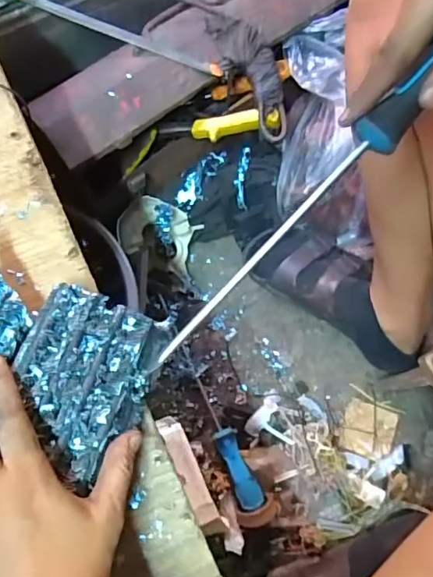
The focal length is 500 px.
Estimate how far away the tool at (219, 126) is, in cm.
61.0
